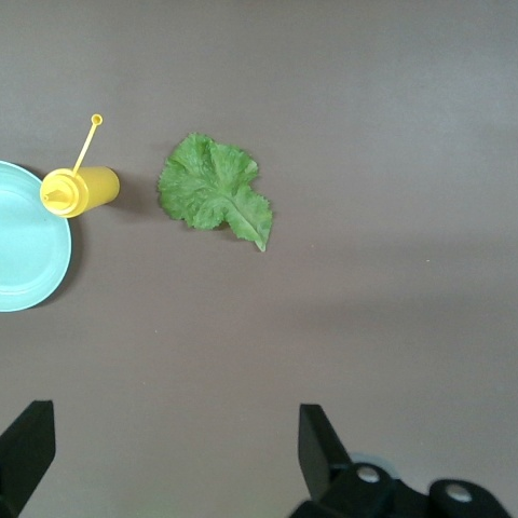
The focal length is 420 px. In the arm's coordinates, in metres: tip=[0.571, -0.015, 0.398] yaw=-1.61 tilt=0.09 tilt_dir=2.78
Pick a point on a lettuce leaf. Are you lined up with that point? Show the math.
Lettuce leaf: pixel (216, 193)
Going straight down, the gripper lands at: (204, 245)
Error right in the picture ≈ 0.016 m
Error up in the picture ≈ 0.068 m
Picture right, in the arm's axes = (cos(yaw), sin(yaw)) = (cos(-1.61), sin(-1.61)) = (-0.039, -0.999)
Picture up, in the arm's axes = (-sin(yaw), cos(yaw)) = (0.999, -0.039)
Move = error right × picture right + error up × picture up = 0.016 × (-0.039, -0.999) + 0.068 × (0.999, -0.039) = (0.067, -0.019) m
New position = tip + move = (0.571, -0.015) + (0.067, -0.019) = (0.638, -0.034) m
Length of the move = √(0.067² + (-0.019)²) = 0.070 m
Lined up (within 0.02 m)? 0.070 ≥ 0.02, so no
